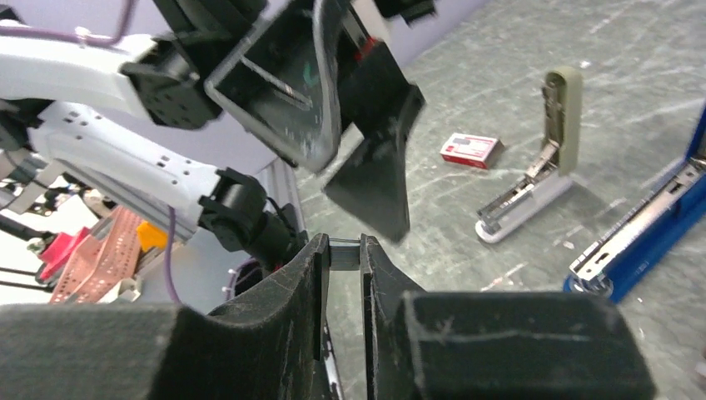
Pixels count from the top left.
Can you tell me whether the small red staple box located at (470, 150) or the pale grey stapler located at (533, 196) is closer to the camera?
The pale grey stapler

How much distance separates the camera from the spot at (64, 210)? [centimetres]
Approximately 120.7 centimetres

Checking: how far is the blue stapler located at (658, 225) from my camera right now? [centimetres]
Approximately 27.6 centimetres

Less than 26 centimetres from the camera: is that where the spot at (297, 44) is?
Yep

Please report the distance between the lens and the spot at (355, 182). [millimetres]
Approximately 228 millimetres

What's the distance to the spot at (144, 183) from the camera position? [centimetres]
Approximately 42.8 centimetres

